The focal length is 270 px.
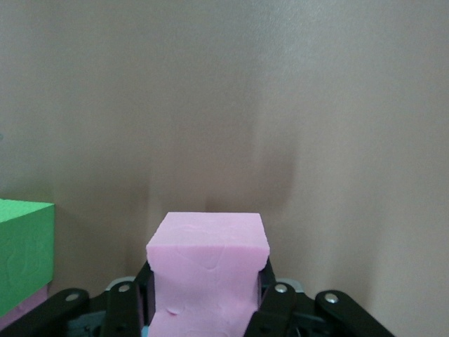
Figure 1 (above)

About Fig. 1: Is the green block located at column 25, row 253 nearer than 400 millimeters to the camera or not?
Yep

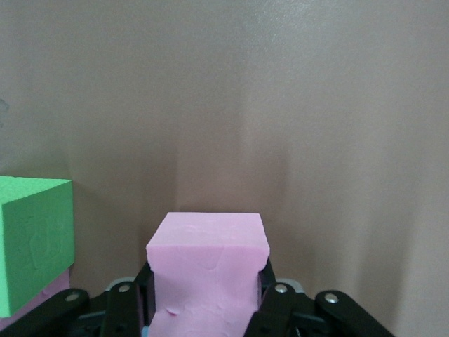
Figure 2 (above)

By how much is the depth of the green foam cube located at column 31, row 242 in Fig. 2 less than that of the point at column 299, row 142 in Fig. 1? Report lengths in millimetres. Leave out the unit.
43

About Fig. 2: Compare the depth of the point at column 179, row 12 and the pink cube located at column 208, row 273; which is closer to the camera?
pink cube located at column 208, row 273

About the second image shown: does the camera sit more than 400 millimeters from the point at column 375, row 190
Nope

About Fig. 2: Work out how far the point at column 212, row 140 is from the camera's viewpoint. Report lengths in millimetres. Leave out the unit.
181

